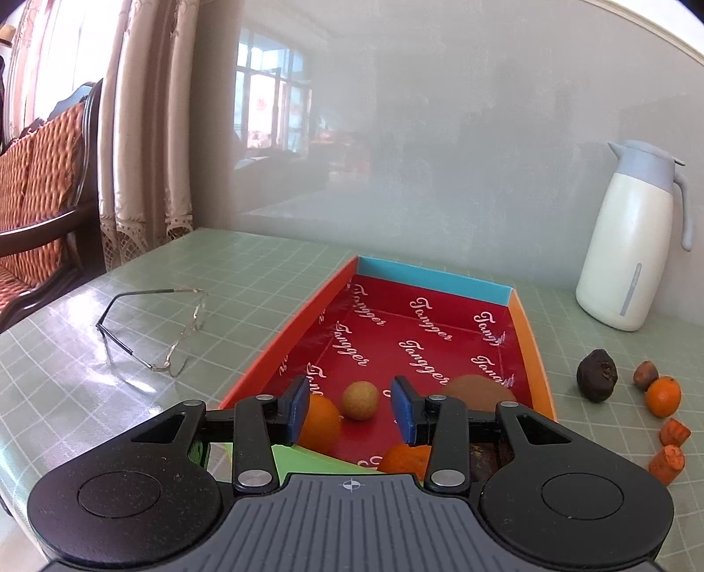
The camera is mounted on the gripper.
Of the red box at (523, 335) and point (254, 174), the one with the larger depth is point (254, 174).
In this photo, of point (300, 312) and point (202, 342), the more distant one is point (202, 342).
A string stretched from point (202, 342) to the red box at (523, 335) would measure eleven inches.
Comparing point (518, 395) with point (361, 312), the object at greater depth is point (361, 312).
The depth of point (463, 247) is twenty inches.
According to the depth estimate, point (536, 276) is nineteen inches from the camera.
